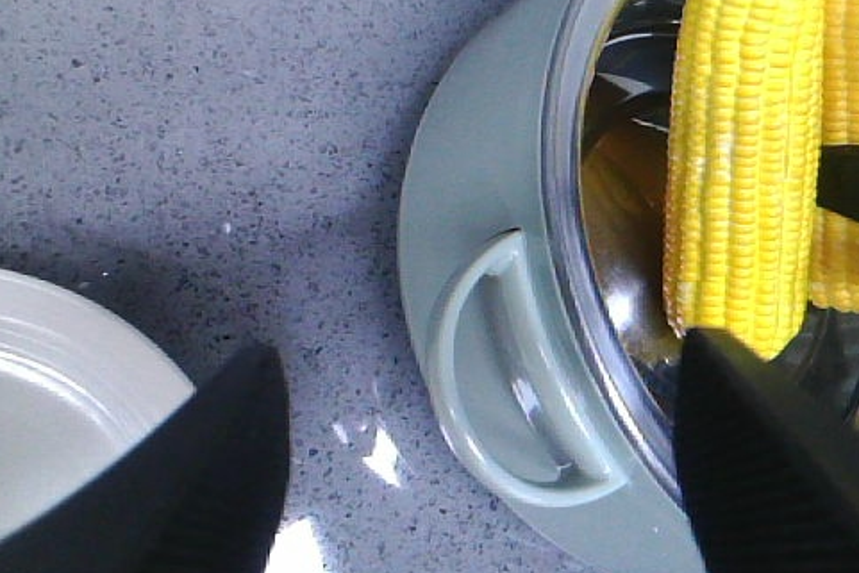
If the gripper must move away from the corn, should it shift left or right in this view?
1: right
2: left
2: left
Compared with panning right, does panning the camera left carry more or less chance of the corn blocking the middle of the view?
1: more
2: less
2: less
